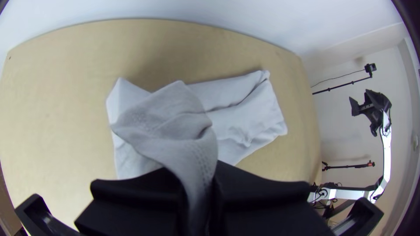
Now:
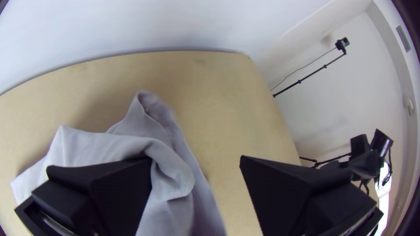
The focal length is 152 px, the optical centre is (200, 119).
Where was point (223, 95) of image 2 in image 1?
[288, 79]
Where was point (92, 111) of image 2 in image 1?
[232, 61]
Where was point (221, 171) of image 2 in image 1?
[286, 122]
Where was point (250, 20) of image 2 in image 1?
[309, 35]
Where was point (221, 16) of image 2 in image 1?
[296, 29]
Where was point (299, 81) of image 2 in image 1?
[329, 89]
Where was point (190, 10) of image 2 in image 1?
[284, 22]
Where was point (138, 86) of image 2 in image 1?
[253, 57]
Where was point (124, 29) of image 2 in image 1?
[249, 20]
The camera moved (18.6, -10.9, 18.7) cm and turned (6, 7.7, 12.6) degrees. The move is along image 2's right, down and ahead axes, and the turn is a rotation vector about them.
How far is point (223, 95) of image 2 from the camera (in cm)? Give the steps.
Same point in image 1: (288, 79)
Lens distortion: too large to triangulate
Depth ≈ 39.9 cm
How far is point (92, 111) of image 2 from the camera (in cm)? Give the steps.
Same point in image 1: (232, 61)
Lens distortion: too large to triangulate
Depth ≈ 21.0 cm
